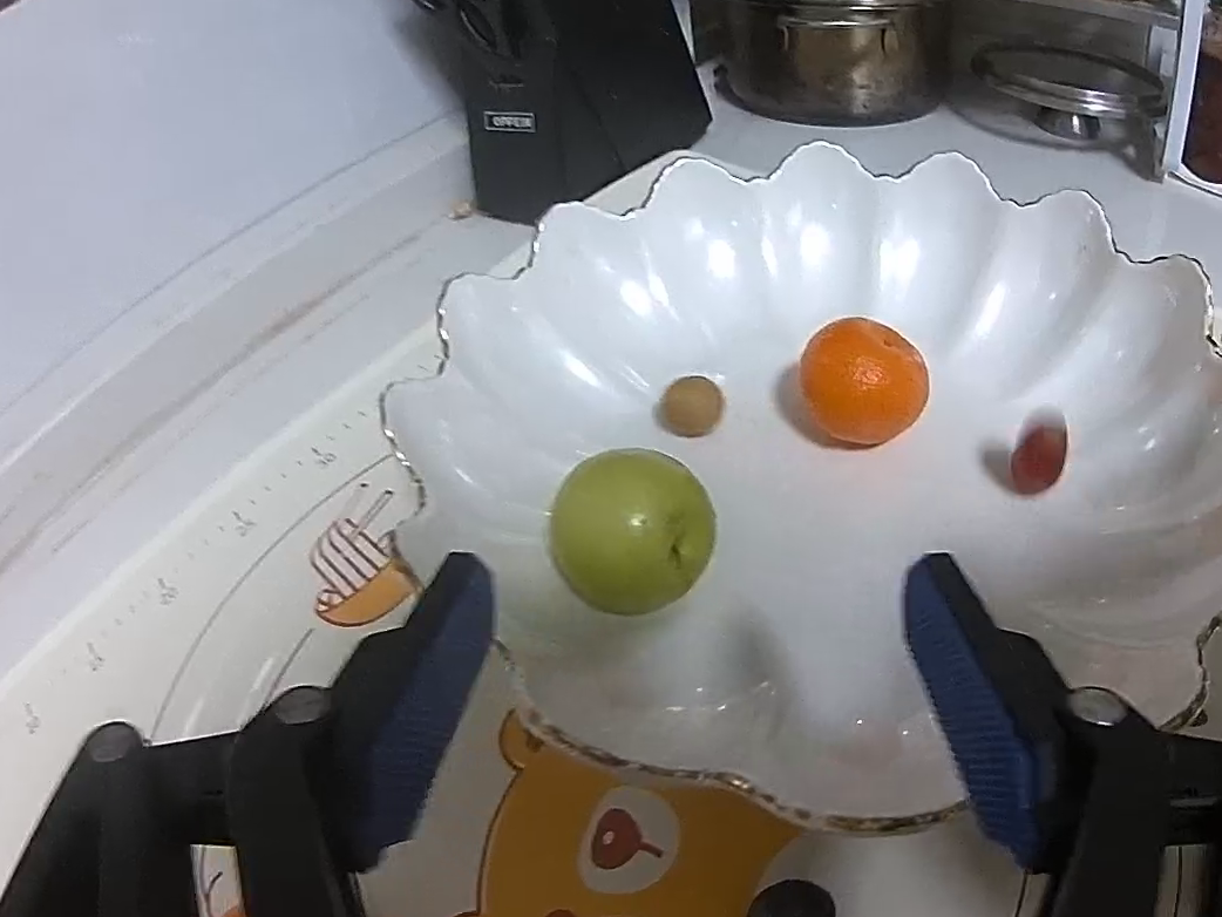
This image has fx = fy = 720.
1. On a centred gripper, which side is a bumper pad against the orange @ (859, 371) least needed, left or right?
left
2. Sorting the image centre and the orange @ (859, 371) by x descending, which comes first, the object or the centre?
the object
